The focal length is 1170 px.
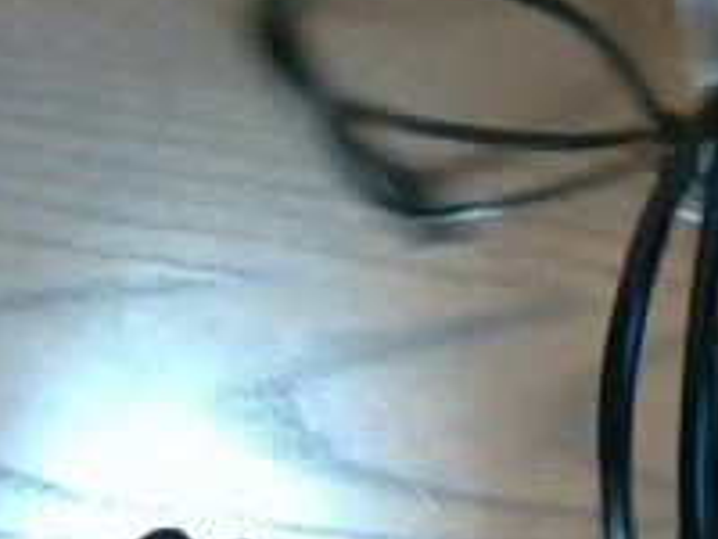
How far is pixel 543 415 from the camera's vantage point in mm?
385

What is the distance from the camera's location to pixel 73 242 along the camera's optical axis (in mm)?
348

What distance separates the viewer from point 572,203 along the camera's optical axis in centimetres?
36.4

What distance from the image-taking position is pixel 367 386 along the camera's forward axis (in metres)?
0.37

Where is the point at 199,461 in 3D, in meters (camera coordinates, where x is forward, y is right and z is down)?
(0.373, -0.045, 0.057)

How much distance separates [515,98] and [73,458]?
16.5 cm

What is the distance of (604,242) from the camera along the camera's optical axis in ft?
1.21

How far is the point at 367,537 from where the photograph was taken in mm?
388

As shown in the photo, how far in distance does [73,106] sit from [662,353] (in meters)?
0.20

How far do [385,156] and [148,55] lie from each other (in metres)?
0.07

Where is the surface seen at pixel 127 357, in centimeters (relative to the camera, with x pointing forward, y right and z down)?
(36.0, -6.3, 2.5)

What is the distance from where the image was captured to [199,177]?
1.139 feet

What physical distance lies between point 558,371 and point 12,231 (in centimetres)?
16.6

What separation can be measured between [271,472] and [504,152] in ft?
0.40

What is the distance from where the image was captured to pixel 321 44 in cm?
34.0

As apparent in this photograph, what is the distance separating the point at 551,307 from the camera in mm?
373

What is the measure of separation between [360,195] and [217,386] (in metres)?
0.07

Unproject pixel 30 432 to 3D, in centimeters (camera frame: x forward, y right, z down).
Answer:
(36.3, -9.0, 4.5)
